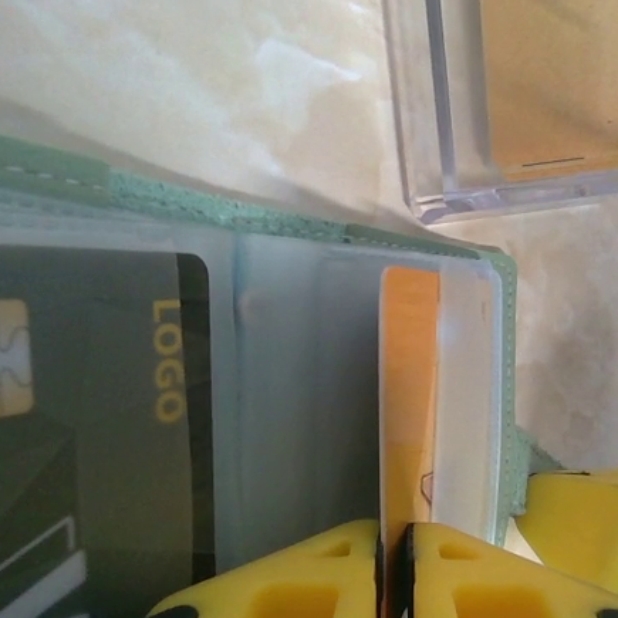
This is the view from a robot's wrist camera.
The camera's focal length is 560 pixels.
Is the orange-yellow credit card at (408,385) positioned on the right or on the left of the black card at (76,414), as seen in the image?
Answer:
Right
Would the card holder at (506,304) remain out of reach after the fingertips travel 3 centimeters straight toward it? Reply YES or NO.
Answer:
YES
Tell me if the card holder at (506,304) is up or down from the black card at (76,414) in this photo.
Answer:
Up
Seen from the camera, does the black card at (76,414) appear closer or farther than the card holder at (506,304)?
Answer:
Closer
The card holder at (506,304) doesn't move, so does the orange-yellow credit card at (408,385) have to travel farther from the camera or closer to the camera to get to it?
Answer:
Farther
